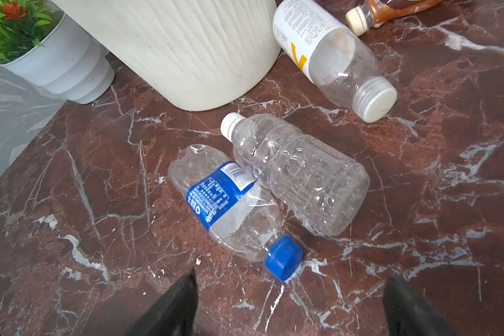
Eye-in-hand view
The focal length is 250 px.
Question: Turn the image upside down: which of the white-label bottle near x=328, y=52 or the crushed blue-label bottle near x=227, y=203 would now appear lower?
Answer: The white-label bottle.

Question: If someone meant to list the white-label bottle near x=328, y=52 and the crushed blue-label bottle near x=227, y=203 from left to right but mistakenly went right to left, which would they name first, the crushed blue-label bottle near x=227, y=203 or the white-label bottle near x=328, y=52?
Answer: The white-label bottle.

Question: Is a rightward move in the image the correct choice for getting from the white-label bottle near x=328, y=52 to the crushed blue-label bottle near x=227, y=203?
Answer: No.

